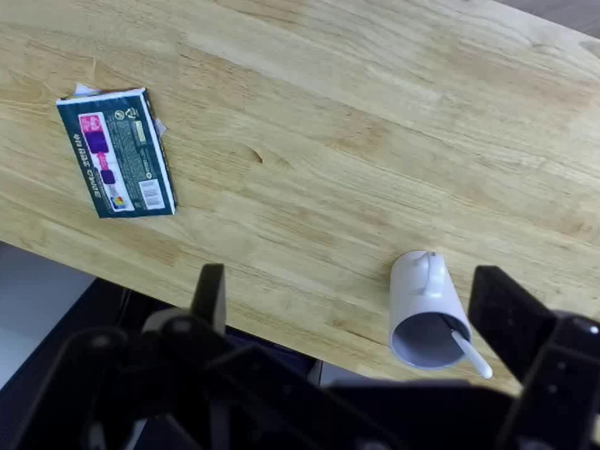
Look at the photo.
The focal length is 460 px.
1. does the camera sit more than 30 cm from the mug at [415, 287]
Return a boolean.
True
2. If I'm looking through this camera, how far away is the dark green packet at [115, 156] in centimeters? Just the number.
54.6
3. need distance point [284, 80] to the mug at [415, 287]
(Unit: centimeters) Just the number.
27.2
